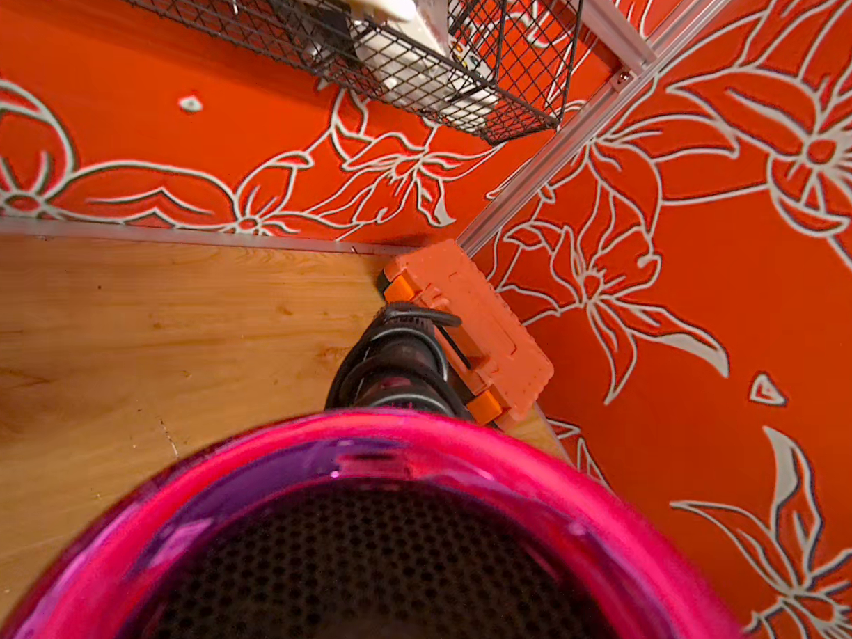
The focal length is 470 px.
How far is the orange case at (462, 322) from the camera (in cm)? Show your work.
True size: about 26.2 cm
Opposite edges: (411, 253), (529, 412)
Apparent size = sqrt((529 - 411)^2 + (412 - 253)^2) = 198 px
Depth = focal length * true size / apparent size = 470 * 26.2 / 198 = 62.2 cm
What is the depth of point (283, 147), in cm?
51.4
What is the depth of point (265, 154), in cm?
50.8
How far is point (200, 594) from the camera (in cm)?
6.4
